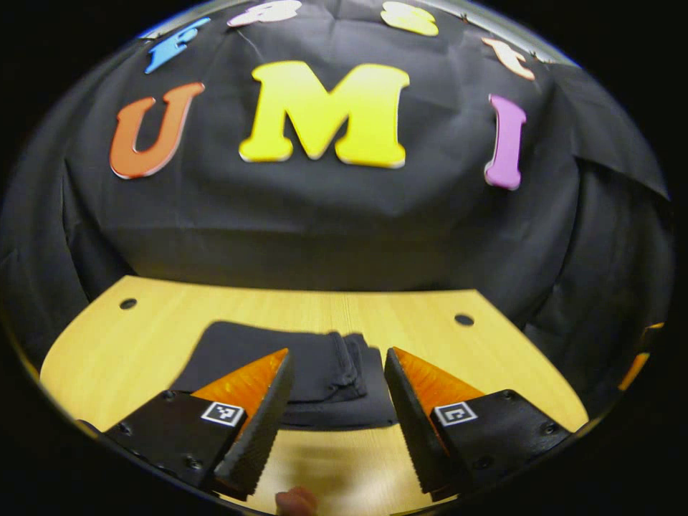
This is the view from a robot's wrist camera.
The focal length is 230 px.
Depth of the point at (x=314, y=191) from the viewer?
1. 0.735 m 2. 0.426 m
2. 0.426 m
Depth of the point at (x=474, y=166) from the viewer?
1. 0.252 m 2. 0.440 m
2. 0.440 m
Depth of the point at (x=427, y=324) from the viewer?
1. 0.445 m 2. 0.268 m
1. 0.445 m
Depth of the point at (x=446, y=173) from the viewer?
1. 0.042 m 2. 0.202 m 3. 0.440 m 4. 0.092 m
3. 0.440 m
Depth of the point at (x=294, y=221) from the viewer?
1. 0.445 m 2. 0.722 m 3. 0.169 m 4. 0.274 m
1. 0.445 m
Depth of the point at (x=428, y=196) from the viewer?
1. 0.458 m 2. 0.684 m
1. 0.458 m
